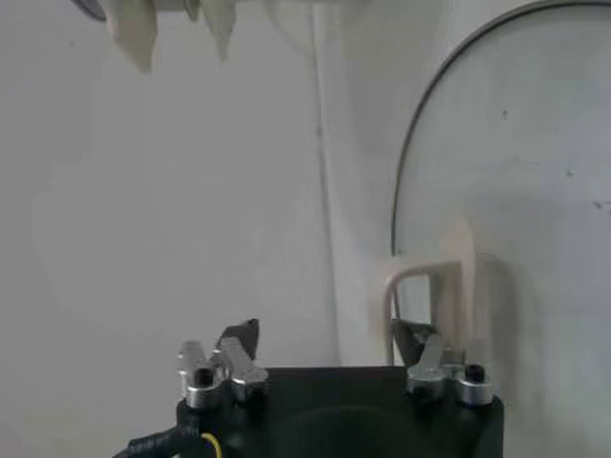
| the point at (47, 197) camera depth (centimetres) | 55.2 |
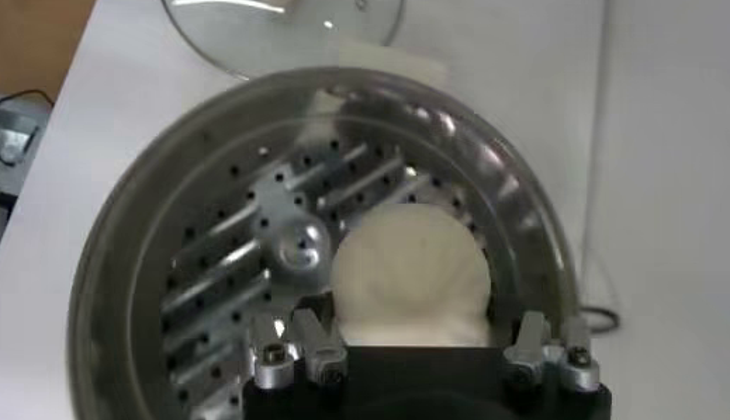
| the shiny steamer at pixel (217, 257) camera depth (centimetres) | 33.4 |
